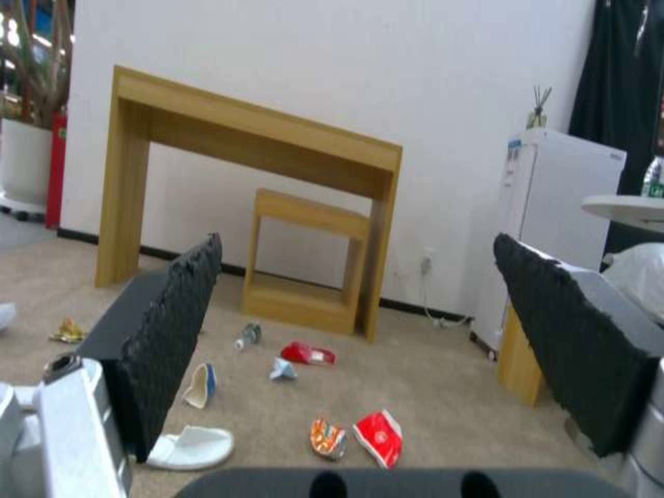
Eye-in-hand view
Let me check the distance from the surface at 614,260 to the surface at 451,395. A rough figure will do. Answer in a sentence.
The surface at 614,260 and the surface at 451,395 sit about 1.8 meters from each other.
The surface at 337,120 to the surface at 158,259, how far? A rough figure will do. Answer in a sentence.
distance from the surface at 337,120 to the surface at 158,259 is roughly 1.3 meters
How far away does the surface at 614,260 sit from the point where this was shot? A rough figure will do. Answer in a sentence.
The camera's distance to the surface at 614,260 comes out to 2.3 meters.
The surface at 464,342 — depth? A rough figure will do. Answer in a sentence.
Judging by eye, the surface at 464,342 is 2.0 meters from the camera.
